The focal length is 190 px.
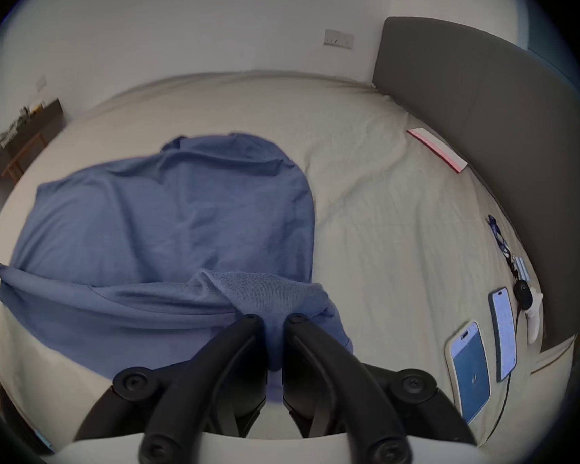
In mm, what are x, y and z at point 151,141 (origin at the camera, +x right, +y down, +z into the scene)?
(-310, -203, 326)

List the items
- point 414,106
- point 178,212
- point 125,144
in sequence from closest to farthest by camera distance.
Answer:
1. point 178,212
2. point 125,144
3. point 414,106

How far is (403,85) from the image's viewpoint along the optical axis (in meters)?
0.638

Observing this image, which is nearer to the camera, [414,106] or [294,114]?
[294,114]

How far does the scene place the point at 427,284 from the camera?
20.1 cm

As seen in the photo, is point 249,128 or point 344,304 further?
point 249,128

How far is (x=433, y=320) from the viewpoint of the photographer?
0.174 m

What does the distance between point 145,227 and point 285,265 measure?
187 mm

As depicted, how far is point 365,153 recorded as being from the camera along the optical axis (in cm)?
35.5

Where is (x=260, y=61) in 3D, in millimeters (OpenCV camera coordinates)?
(-144, -945, 780)

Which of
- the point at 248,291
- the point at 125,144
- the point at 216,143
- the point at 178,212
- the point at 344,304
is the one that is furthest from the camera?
the point at 125,144

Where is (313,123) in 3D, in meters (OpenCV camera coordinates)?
(0.059, -0.256, 0.407)

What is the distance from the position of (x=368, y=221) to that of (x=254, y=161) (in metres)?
0.184

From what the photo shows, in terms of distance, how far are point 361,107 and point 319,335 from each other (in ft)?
2.341

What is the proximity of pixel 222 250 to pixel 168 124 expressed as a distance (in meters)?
0.420

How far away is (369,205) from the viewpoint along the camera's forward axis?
0.266m

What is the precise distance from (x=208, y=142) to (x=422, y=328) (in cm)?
37.9

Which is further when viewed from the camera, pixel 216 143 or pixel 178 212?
pixel 216 143

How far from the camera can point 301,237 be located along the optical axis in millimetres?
217

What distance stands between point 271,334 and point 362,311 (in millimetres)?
125

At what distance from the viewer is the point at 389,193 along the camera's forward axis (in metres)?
0.289

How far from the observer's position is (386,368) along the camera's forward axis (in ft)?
0.477

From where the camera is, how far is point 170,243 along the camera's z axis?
0.194 m
